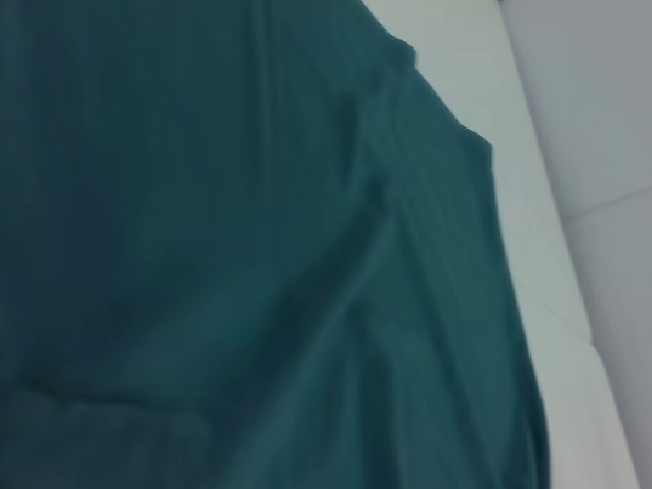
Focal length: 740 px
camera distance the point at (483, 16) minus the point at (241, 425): 28.6 inches
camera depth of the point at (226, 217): 13.4 inches
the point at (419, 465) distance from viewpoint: 15.7 inches
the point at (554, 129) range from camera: 40.7 inches
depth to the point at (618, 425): 32.9 inches
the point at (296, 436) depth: 12.7 inches
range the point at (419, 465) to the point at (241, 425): 5.8 inches
